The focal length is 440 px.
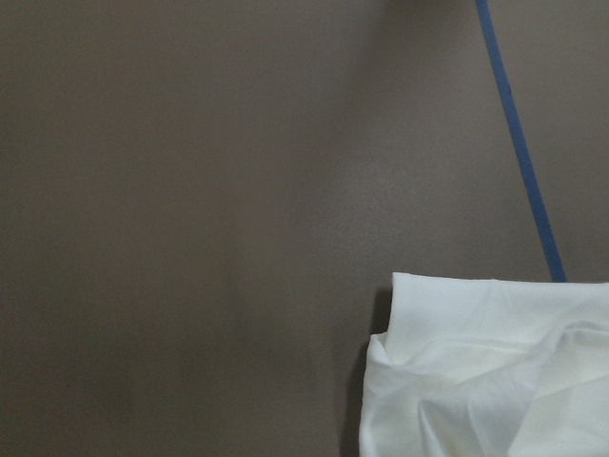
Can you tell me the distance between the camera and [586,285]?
0.26m

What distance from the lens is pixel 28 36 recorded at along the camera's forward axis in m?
0.25

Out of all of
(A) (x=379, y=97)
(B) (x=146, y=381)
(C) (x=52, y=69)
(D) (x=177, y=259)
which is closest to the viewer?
(B) (x=146, y=381)

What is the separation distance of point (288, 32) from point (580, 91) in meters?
0.22

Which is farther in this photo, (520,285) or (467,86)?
(467,86)

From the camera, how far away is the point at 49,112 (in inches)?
9.30

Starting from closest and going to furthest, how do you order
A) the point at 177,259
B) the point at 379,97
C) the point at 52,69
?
the point at 177,259 → the point at 52,69 → the point at 379,97

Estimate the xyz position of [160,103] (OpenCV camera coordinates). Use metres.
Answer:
(-0.082, -0.073, 0.252)

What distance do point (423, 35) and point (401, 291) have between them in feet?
0.62

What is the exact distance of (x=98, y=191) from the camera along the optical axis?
227 millimetres

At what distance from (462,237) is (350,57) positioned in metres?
0.14

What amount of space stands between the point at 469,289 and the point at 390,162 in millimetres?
87

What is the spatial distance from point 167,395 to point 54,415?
4.7cm

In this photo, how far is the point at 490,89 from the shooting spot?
30.6 cm

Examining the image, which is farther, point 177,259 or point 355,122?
point 355,122

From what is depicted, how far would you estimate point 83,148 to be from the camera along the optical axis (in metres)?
0.23

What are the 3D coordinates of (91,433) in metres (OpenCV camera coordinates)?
(-0.091, 0.087, 0.189)

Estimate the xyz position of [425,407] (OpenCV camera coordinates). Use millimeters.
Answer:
(55, 81, 202)

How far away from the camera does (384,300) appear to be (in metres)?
0.24

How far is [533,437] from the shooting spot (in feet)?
0.71

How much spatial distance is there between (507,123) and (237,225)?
0.20 meters

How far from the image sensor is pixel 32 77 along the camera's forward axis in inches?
9.51

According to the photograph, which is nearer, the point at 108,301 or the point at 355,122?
the point at 108,301
